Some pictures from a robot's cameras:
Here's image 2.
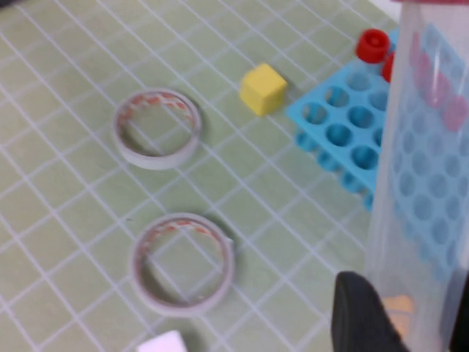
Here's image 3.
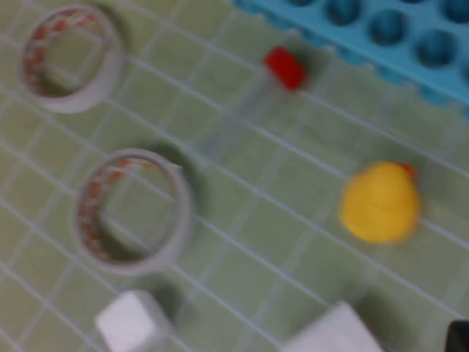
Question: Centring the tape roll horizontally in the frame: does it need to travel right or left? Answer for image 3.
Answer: right

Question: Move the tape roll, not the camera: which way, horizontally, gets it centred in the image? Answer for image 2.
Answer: right

